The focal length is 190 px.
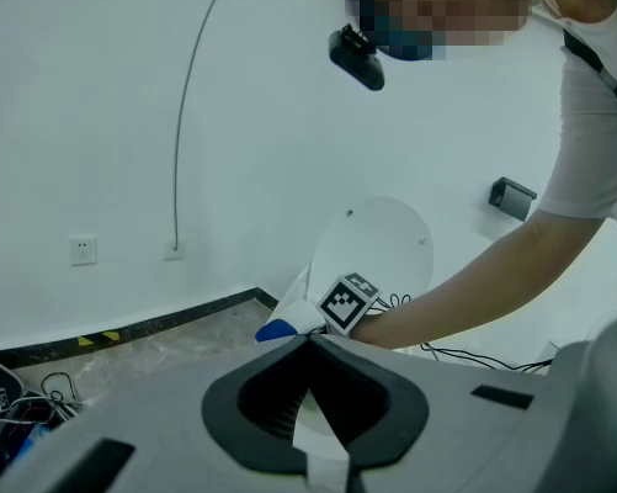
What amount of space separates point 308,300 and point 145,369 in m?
0.690

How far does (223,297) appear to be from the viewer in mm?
974

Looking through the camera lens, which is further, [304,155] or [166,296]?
[304,155]

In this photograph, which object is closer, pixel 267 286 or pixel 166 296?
pixel 166 296

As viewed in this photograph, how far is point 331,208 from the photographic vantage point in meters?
0.964

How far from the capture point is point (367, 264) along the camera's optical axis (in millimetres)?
584

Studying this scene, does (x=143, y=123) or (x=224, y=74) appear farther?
(x=224, y=74)

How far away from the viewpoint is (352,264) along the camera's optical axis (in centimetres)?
59.3

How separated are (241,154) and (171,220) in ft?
1.351

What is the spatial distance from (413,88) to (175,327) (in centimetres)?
167.0

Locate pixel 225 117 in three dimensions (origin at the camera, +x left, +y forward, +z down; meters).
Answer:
(0.321, 0.606, -0.510)

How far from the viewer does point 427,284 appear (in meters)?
0.514

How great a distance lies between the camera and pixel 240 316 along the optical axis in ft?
3.324

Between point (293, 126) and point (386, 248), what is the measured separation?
2.668ft

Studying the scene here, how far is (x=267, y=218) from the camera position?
107.1cm

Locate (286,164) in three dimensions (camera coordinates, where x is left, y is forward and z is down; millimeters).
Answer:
(124, 1006, -470)

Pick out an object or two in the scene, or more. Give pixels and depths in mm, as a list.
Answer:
- raised toilet lid [377,250]: 579 mm

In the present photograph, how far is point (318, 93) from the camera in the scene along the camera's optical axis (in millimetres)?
922
